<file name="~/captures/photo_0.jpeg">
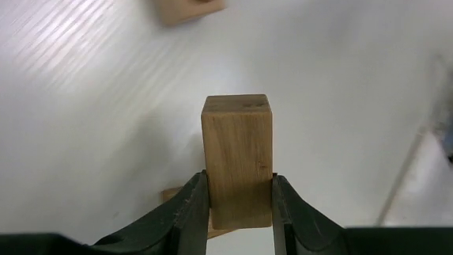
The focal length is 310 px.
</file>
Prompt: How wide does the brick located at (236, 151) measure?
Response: about 2.9 centimeters

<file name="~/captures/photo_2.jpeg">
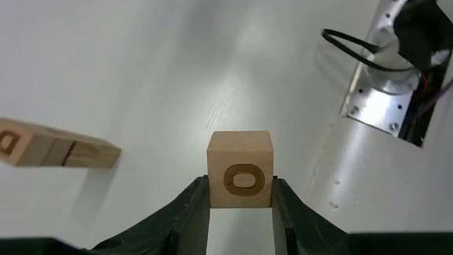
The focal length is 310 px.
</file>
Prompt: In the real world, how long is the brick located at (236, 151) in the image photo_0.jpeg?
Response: about 6.5 centimeters

